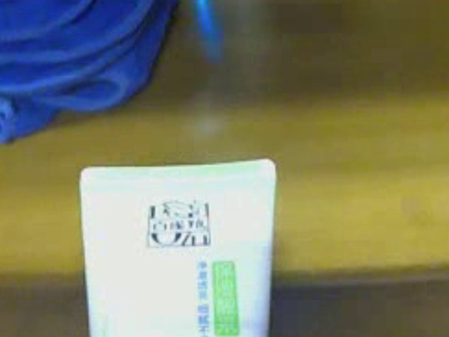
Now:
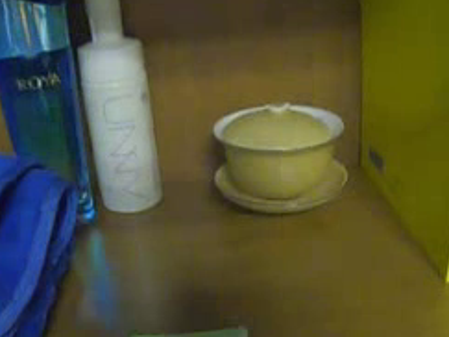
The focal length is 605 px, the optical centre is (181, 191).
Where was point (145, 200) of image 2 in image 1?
out of view
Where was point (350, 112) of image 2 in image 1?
out of view
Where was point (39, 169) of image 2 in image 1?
out of view
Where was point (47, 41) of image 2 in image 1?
out of view
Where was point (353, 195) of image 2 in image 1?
out of view
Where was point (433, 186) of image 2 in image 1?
out of view
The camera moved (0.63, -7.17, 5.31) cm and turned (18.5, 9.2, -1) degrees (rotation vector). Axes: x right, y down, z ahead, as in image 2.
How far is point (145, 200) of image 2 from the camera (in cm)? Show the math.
Same point in image 1: out of view, so can't triangulate
Depth ≈ 48.7 cm
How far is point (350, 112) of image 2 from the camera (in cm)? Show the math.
Same point in image 1: out of view, so can't triangulate
Depth ≈ 49.7 cm
